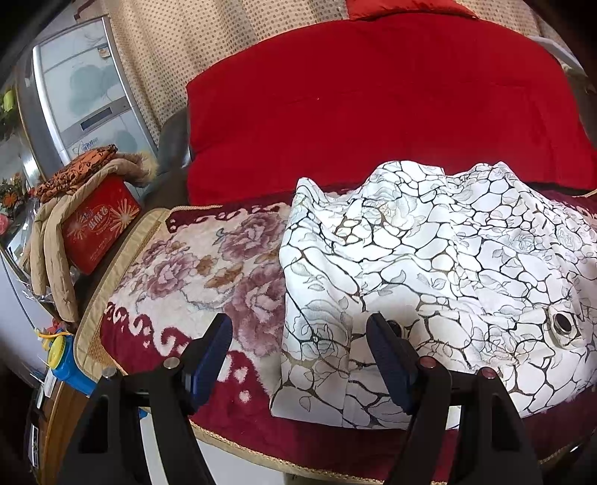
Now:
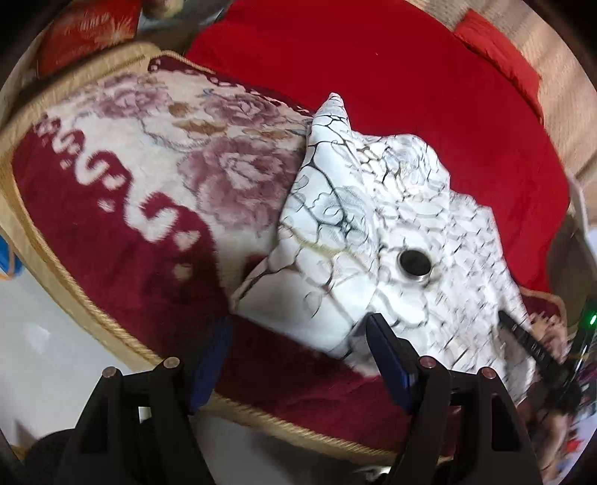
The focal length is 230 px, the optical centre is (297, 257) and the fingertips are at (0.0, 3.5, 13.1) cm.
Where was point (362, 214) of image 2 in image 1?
[323, 323]
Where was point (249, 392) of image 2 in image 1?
[320, 460]
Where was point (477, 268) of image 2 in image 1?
[507, 252]
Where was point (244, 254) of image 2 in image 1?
[278, 372]
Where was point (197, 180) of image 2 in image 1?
[235, 327]
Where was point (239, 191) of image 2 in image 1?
[263, 324]
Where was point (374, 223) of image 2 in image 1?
[341, 320]
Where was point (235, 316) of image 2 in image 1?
[276, 417]
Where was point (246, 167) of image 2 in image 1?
[263, 299]
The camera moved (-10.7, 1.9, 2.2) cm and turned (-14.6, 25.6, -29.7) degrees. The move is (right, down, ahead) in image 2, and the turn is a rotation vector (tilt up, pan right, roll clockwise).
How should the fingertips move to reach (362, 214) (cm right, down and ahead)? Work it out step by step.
Match in image 1: (323, 323)
Lens distortion: small
Corrected for the turn = (323, 323) rotated by (14.6, -25.6, 29.7) degrees = (199, 244)
Disparity in x = 199 - 362 = -163 px
Pixels from centre = 199 - 297 = -98 px
Depth = (focal length × move right - pixels from centre × move ahead) / disparity = (230 × (-10.7) - (-98) × 2.2) / (-163) = (-2461 - (-215.6)) / (-163) = -2245.4 / (-163) = 13.8 cm
Right of the camera ≈ 4.0 cm
Down from the camera ≈ -2.7 cm
Offset = (right, down, depth) - fingertips = (4.0, -2.7, 13.8) - (0.0, 3.5, 13.1) = (4.0, -6.2, 0.7) cm
Between the fingers? no
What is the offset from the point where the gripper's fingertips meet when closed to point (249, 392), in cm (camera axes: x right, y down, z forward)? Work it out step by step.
Match in image 1: (320, 460)
Lens distortion: too large to triangulate
Depth ≈ 14.5 cm
Right of the camera ≈ -3.5 cm
Down from the camera ≈ 10.0 cm
Offset = (right, down, depth) - fingertips = (-3.5, 10.0, 14.5) - (0.0, 3.5, 13.1) = (-3.5, 6.5, 1.4) cm
Between the fingers? no
